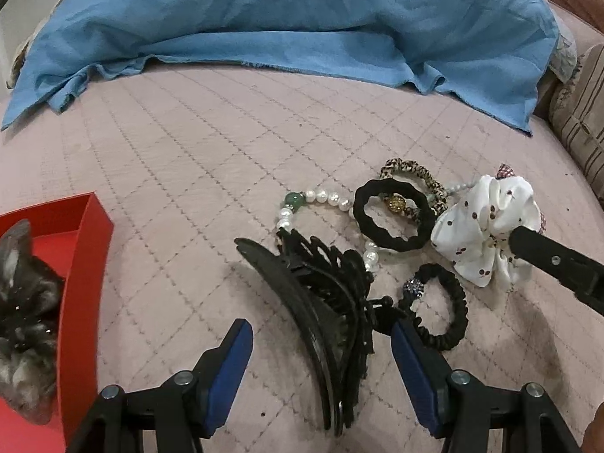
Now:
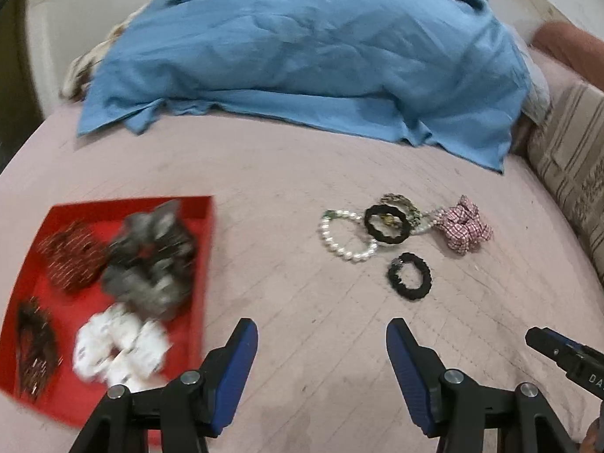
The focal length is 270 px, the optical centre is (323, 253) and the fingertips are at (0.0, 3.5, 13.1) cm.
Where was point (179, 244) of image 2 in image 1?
[38, 293]
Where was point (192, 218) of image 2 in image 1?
[66, 233]
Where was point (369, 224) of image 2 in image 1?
[364, 215]
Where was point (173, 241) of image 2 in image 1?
[29, 291]
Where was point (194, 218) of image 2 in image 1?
[68, 232]
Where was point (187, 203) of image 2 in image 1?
[61, 210]
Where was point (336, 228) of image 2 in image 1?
[306, 224]
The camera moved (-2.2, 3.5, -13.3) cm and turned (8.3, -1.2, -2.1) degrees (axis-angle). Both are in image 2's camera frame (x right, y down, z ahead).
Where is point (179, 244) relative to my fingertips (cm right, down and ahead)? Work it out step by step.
Match in image 1: (38, 293)
Lens distortion: too large to triangulate
Estimated depth: about 21.0 cm
Right of the camera: about -12.4 cm
Down from the camera: about -0.8 cm
From the fingertips = (right, down, depth) - fingertips = (-12.4, -0.8, 21.0) - (0.0, 3.5, 13.1) = (-12.4, -4.3, 7.9) cm
Between the fingers? no
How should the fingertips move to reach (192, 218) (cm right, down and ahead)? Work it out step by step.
Match in image 1: (66, 233)
Lens distortion: too large to triangulate
Estimated depth: about 27.2 cm
Right of the camera: about -14.4 cm
Down from the camera: about -3.9 cm
From the fingertips = (right, down, depth) - fingertips = (-14.4, -3.9, 27.2) - (0.0, 3.5, 13.1) = (-14.4, -7.4, 14.1) cm
Between the fingers? no
